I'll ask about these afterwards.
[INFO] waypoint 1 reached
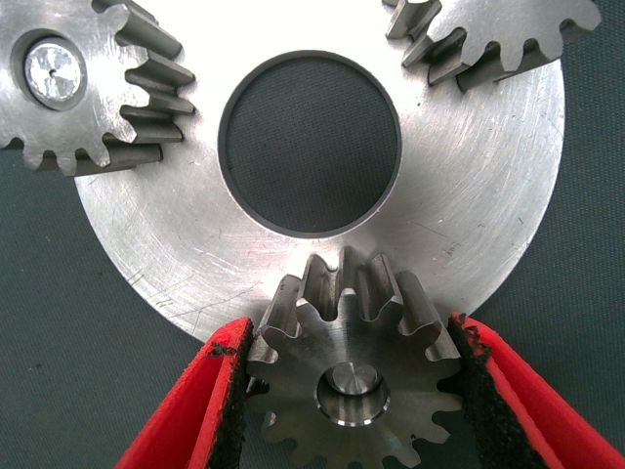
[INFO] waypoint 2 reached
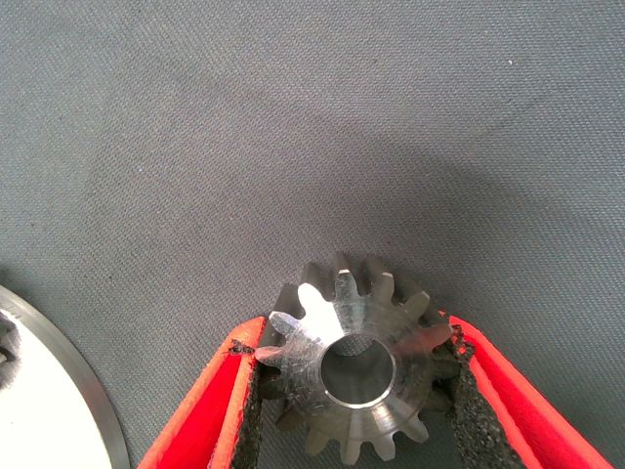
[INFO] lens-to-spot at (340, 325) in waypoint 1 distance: 7.7 cm
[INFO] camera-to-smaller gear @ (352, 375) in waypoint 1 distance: 8.7 cm
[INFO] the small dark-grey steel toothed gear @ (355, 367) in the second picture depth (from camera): 8.4 cm
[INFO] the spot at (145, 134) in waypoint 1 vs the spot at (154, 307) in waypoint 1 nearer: the spot at (145, 134) in waypoint 1
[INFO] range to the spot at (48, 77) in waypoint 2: 9.6 cm
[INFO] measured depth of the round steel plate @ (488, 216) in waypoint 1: 10.7 cm
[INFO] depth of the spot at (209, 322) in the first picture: 11.8 cm
